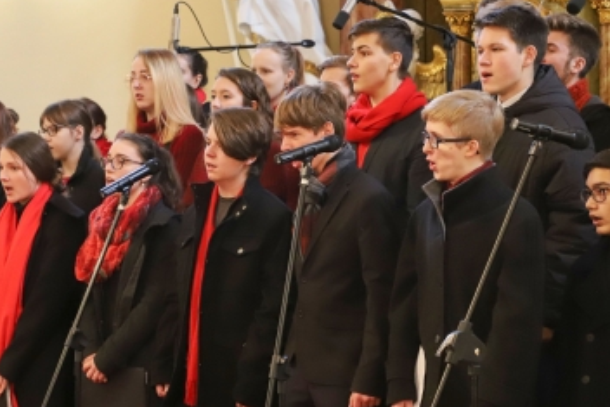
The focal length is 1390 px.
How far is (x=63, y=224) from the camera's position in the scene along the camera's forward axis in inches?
205

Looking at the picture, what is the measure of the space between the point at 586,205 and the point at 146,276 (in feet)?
5.72

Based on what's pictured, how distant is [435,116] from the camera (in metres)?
3.92

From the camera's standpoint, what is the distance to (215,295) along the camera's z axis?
468cm

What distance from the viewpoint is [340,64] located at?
6071mm

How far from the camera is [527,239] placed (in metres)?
3.78

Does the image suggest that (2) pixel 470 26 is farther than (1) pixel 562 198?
Yes

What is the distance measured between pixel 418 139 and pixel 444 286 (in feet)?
2.93

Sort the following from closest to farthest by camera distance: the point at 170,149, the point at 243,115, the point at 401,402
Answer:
the point at 401,402, the point at 243,115, the point at 170,149

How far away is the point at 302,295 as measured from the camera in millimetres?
4357

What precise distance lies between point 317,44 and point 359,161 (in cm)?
537

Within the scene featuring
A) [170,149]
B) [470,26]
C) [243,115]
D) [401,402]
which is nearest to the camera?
[401,402]

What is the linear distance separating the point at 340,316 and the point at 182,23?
24.4ft

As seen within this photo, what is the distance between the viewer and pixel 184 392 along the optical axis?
4763 mm

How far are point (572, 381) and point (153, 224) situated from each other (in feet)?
5.80

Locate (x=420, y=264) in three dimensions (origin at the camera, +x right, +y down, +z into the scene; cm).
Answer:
(33, 17, 396)

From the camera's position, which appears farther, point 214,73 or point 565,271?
point 214,73

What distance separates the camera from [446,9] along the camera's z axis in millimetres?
7854

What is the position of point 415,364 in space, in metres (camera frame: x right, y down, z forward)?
(0.31, 0.46, 3.96)

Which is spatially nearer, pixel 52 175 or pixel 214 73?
pixel 52 175

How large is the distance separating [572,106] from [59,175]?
2.06 m

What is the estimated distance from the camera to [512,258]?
3.76 m

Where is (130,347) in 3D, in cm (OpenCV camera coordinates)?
(-61, 50, 487)
